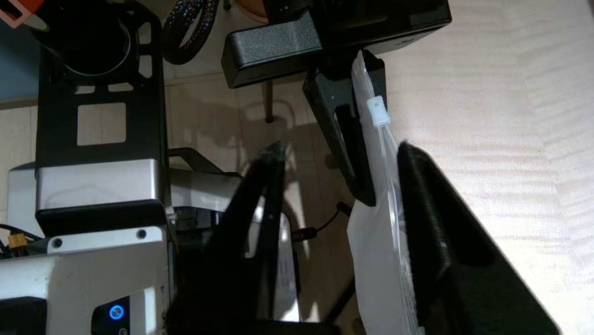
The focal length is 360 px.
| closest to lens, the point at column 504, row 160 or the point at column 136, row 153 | the point at column 504, row 160 |
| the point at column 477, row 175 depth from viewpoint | 270 millimetres |
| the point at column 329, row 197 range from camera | 1044 millimetres |
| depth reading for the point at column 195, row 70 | 1154 millimetres |
